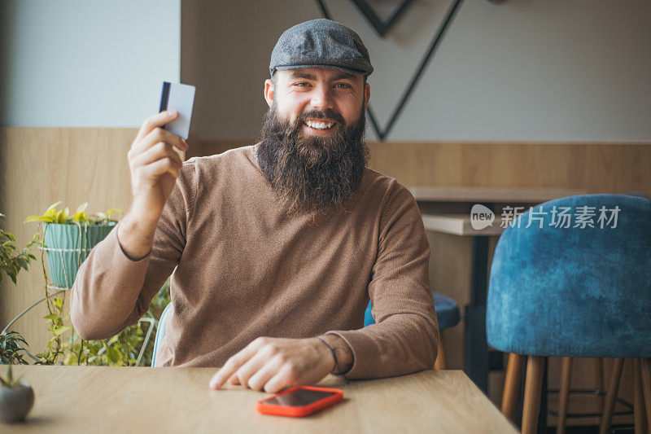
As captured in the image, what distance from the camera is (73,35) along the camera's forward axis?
94.8 inches

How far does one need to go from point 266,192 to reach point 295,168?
10 cm

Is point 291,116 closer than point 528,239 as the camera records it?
Yes

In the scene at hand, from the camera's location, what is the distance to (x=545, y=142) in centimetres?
333

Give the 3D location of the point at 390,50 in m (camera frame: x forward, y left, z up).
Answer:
(3.33, -0.35, 0.91)

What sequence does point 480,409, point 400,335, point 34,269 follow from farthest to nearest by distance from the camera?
1. point 34,269
2. point 400,335
3. point 480,409

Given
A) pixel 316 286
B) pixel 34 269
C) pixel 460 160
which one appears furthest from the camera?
pixel 460 160

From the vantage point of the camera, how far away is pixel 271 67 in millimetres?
1396

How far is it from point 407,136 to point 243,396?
272 centimetres

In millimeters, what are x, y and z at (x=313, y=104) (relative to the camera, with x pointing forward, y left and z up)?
(1361, 26, 251)

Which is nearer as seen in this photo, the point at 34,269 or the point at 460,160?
the point at 34,269

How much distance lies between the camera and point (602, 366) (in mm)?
2846

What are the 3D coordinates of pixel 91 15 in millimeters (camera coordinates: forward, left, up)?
(2402, 921, 792)

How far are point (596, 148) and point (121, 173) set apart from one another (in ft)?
8.07

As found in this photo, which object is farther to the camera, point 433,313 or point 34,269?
point 34,269

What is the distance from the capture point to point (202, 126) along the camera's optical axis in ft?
10.8

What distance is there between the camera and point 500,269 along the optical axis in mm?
1703

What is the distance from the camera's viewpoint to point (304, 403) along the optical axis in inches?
28.9

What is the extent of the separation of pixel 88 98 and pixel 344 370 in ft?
6.38

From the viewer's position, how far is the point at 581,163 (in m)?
3.32

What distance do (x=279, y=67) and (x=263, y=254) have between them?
1.38ft

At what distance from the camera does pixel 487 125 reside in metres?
3.37

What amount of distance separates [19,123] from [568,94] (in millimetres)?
2733
